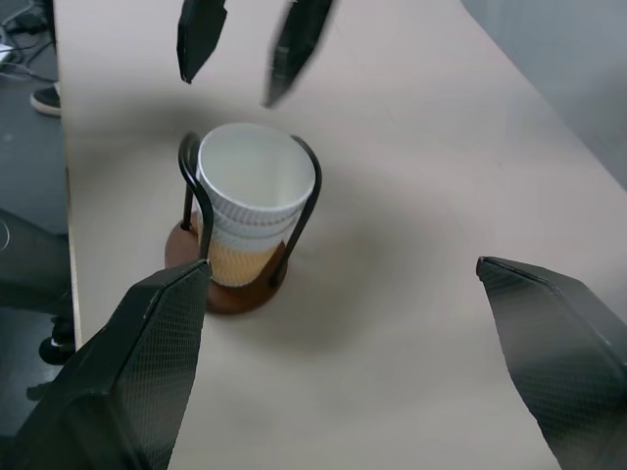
<question>Find the depth of the spot at 198,190.</question>
<answer>21.3 centimetres</answer>
<question>Say the depth of the spot at 177,369.</question>
<answer>7.8 centimetres</answer>
<question>What's the z-distance of the spot at 267,191 from the camera?</question>
<answer>24.1 centimetres</answer>
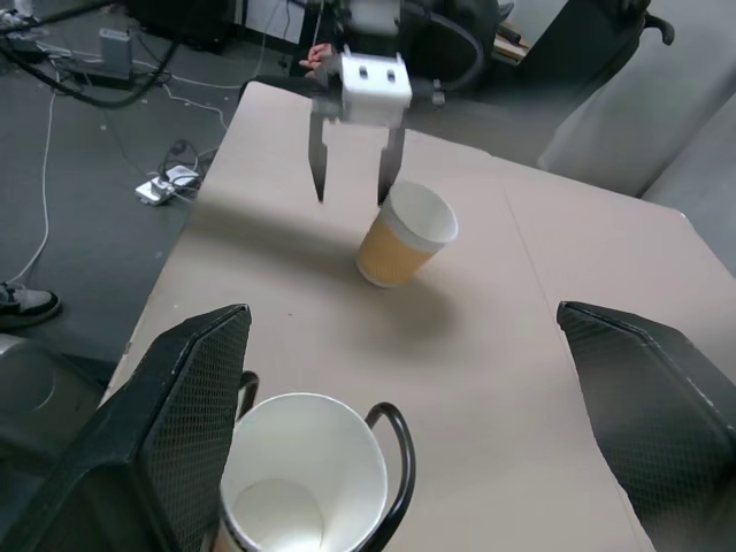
<question>Find the depth of the spot at 17,292.</question>
<answer>112.1 centimetres</answer>
<question>Say the depth of the spot at 271,365.</question>
<answer>34.0 centimetres</answer>
<question>What's the z-distance of the spot at 687,408 from the camera?</question>
<answer>6.5 centimetres</answer>
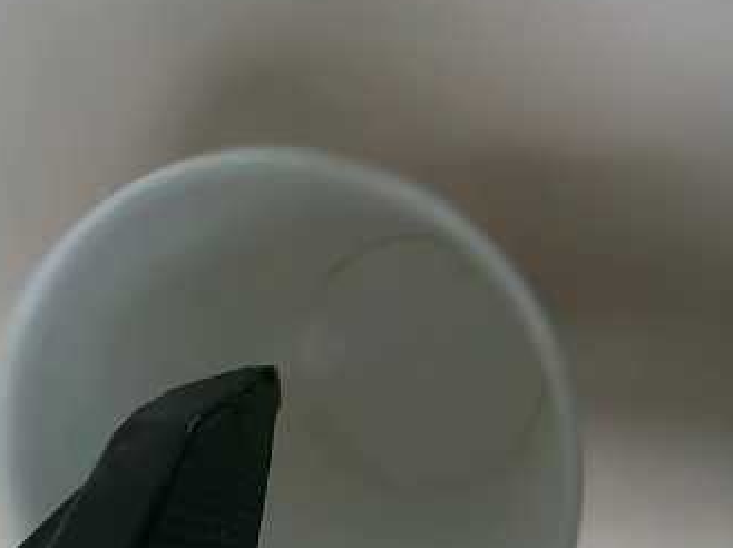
<question>Find the depth of the spot at 353,43.</question>
<answer>18.6 centimetres</answer>
<question>Say the depth of the spot at 257,453.</question>
<answer>9.3 centimetres</answer>
<question>What's the z-distance of the spot at 495,50 from the camera?</question>
<answer>17.8 centimetres</answer>
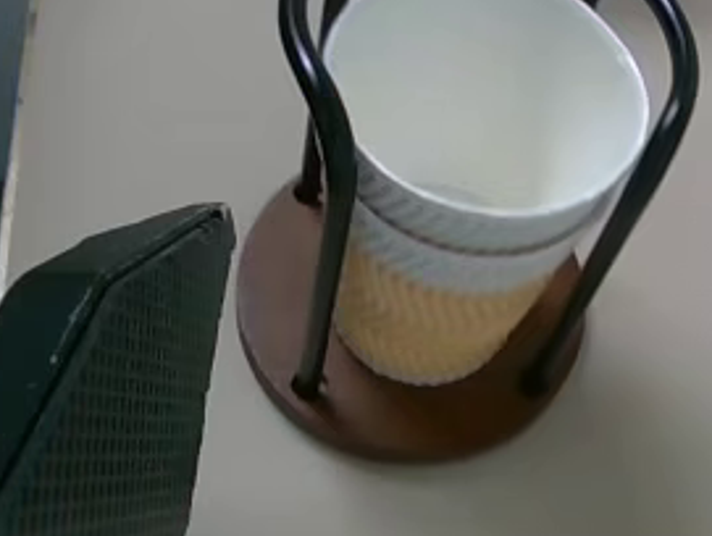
<question>Find the depth of the spot at 639,369.</question>
<answer>31.1 centimetres</answer>
<question>Say the depth of the spot at 151,476.</question>
<answer>8.5 centimetres</answer>
<question>What's the z-distance of the spot at 300,313 from the camera?</question>
<answer>29.7 centimetres</answer>
